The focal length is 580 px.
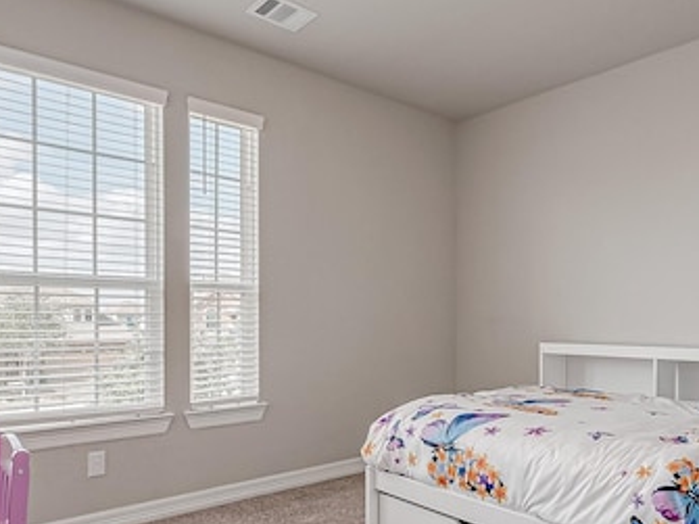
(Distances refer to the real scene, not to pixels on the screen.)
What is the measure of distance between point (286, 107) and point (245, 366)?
5.38 feet

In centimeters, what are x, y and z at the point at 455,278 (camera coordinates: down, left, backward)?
(15, -87, -472)

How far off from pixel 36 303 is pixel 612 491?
2.62 m

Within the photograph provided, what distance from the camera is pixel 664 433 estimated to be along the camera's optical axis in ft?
6.78

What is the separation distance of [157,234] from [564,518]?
2442 mm

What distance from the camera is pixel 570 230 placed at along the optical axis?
13.0ft

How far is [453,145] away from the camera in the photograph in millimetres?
4830

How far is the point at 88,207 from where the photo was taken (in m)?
3.04

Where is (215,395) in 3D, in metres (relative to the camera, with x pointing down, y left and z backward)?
(0.79, 0.77, -3.38)

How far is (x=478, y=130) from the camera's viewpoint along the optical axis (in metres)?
4.66

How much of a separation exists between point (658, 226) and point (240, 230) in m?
2.52

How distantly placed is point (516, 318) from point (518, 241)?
1.86 ft

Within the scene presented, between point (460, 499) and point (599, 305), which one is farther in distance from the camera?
point (599, 305)

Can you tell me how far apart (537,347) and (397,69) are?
6.90 ft

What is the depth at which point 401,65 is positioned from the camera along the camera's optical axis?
3847 mm

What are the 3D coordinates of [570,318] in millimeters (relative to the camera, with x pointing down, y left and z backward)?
(393, -1508, -3880)

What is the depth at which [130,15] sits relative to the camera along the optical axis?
10.7 feet

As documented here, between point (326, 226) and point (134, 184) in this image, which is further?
point (326, 226)

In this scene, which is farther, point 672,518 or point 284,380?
point 284,380

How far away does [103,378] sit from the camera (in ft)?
9.83

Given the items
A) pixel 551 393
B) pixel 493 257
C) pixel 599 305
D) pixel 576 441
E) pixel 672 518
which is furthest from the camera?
pixel 493 257

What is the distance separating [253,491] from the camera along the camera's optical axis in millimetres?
3437

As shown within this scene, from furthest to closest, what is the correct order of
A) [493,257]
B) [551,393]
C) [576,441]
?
1. [493,257]
2. [551,393]
3. [576,441]
